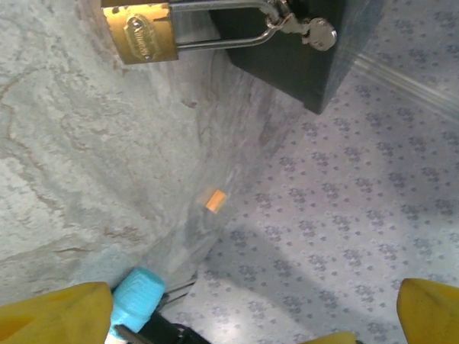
Please find the distance between the padlock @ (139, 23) and the gripper's fingertips.
The fingertips are 112 millimeters from the padlock.

